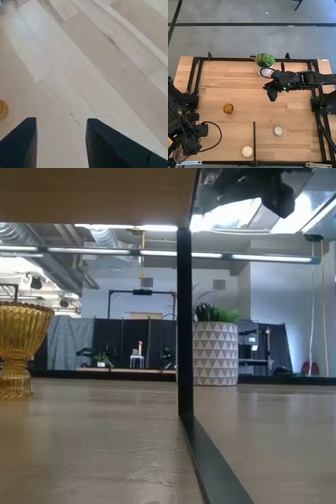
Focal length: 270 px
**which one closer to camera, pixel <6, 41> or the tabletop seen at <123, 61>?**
the tabletop seen at <123, 61>

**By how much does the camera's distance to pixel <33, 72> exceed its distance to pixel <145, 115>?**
2.8 inches

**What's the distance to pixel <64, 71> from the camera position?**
17.6 inches

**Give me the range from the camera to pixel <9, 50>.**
19.4 inches

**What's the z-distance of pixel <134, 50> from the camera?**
17.4 inches

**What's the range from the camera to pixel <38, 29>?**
19.9 inches

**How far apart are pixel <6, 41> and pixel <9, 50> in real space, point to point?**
1.0 inches

